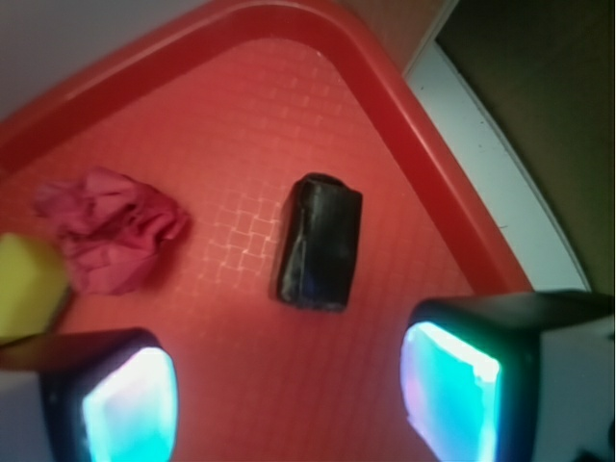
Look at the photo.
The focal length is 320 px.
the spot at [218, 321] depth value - 14.3 cm
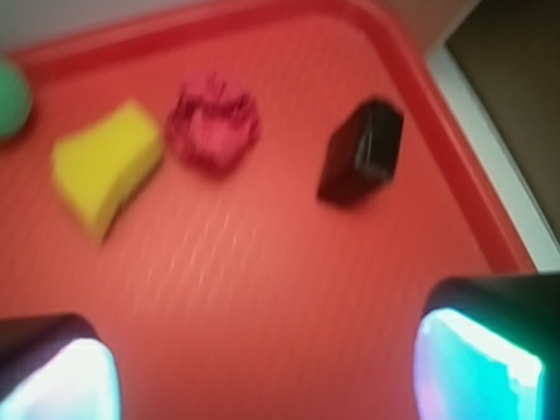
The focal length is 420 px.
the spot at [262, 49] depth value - 26.0 cm
